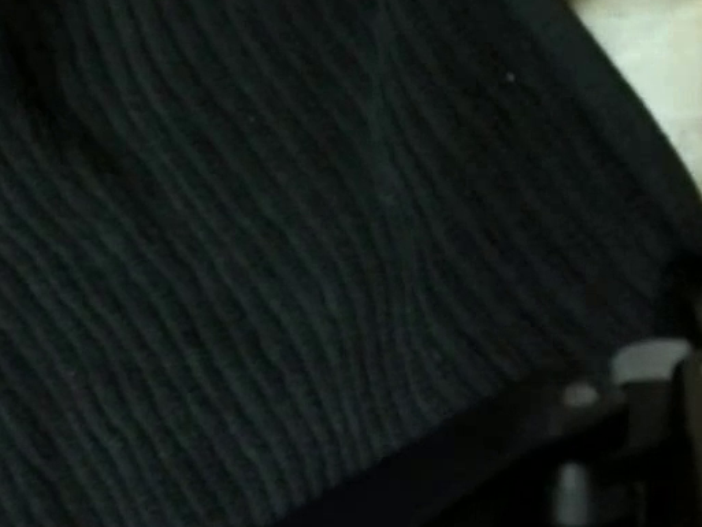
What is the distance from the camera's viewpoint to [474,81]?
0.198m

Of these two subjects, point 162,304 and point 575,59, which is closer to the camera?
point 575,59

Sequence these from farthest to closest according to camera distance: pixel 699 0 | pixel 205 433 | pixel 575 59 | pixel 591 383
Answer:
pixel 205 433 > pixel 699 0 > pixel 575 59 > pixel 591 383

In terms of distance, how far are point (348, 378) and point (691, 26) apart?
10.9 centimetres

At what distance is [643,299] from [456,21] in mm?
66

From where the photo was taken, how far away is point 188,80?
231mm

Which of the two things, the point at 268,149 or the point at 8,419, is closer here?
the point at 268,149

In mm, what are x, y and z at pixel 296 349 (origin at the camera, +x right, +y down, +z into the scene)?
(-11, 19, 228)

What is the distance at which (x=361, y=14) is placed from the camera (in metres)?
0.215

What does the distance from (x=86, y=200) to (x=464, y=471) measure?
0.153 m

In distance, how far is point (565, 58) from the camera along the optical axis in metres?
0.186

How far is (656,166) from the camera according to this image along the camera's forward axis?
18.4cm

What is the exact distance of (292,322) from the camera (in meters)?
0.227

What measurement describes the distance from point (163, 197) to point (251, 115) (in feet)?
0.089

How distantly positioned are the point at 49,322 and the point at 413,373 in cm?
8.8

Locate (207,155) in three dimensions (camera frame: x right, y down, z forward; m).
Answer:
(-0.031, -0.024, 0.231)

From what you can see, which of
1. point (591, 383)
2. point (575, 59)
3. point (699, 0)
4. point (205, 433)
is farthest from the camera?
point (205, 433)

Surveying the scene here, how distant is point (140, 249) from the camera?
236 mm

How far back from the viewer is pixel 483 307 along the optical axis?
0.200 metres

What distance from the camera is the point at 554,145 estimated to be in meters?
0.193

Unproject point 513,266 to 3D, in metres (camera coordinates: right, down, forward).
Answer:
(0.032, 0.001, 0.197)

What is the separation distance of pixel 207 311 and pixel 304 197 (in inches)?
1.32
